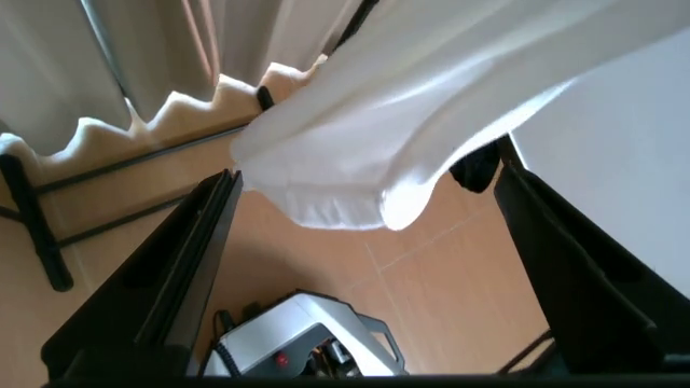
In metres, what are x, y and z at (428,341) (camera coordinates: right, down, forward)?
(0.331, 0.559, 1.336)

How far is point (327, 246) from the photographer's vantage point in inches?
49.70

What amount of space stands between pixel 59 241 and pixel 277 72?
0.871m

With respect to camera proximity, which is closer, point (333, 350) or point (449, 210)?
point (333, 350)

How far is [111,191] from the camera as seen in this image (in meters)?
1.048

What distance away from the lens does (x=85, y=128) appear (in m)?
1.056

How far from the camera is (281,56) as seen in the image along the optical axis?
1.255m

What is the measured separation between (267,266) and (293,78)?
70.7cm

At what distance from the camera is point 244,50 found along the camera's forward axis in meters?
1.063

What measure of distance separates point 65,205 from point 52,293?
24.3 centimetres

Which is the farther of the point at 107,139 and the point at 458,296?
the point at 458,296

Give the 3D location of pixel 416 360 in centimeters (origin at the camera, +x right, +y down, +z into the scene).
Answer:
(27.9, 61.8, 130.3)

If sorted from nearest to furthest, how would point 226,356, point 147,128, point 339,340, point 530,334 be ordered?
1. point 226,356
2. point 339,340
3. point 147,128
4. point 530,334

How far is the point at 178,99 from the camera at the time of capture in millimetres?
1174

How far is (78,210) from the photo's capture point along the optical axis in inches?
39.63

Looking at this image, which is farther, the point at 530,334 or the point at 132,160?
the point at 530,334

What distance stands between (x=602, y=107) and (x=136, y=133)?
5.230ft

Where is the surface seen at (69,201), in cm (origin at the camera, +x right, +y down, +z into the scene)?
(-77.8, 2.1, 100.3)

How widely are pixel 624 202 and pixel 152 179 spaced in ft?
5.491

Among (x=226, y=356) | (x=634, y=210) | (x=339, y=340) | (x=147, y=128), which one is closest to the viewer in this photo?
(x=226, y=356)

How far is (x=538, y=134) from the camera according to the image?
1.496 m

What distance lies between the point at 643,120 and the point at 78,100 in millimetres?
1722

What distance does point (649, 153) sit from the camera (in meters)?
1.196
